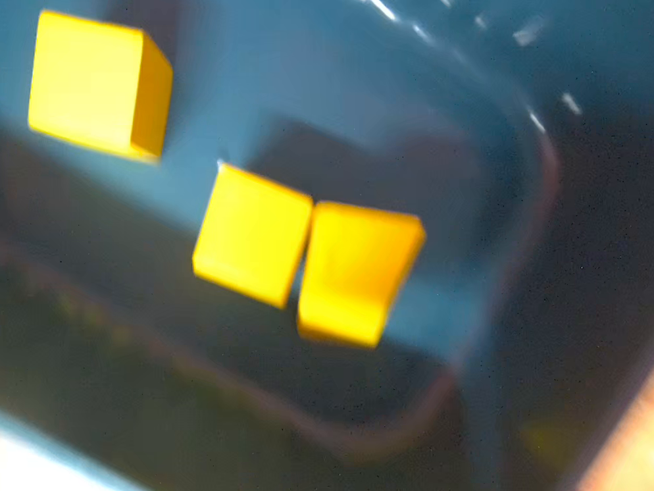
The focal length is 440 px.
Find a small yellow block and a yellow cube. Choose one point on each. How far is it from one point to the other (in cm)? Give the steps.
Small yellow block: pixel (364, 244), depth ≈ 13.1 cm
Yellow cube: pixel (255, 228), depth ≈ 13.3 cm
Gap in the image plane ≈ 3.3 cm
Depth gap = 13.3 - 13.1 = 0.2 cm
Distance = sqrt(gap in the image plane^2 + depth gap^2) = sqrt(3.3^2 + 0.2^2) = 3.3 cm
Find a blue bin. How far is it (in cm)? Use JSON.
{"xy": [527, 85], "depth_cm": 14.9}
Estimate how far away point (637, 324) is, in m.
0.110
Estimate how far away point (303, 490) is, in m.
0.139
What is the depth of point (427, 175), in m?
0.159
